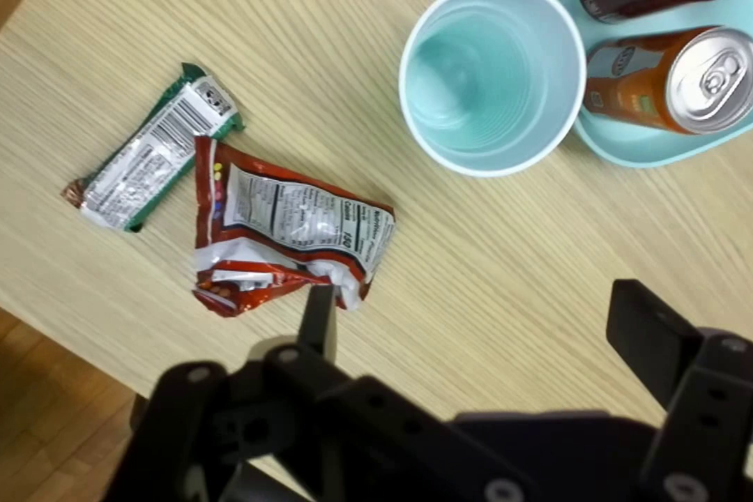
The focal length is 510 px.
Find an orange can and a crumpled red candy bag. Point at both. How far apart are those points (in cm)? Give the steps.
Orange can: at (664, 81), depth ~ 26.8 cm
Crumpled red candy bag: at (296, 223), depth ~ 32.6 cm
Difference in the image plane ~ 21.5 cm
Depth difference = 32.6 - 26.8 = 5.8 cm
Total distance = sqrt(difference in the image plane**2 + depth difference**2) = sqrt(21.5**2 + 5.8**2) = 22.3 cm
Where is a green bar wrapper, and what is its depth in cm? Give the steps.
Pixel: (157, 150)
Edges: (97, 223), (220, 85)
Size in the image = sqrt((220 - 97)**2 + (223 - 85)**2) = 185 px
True size ~ 12.7 cm
Distance = focal length * true size / size in the image = 510 * 12.7 / 185 = 35.0 cm
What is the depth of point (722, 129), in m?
0.28
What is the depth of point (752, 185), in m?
0.41
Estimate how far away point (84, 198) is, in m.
0.34
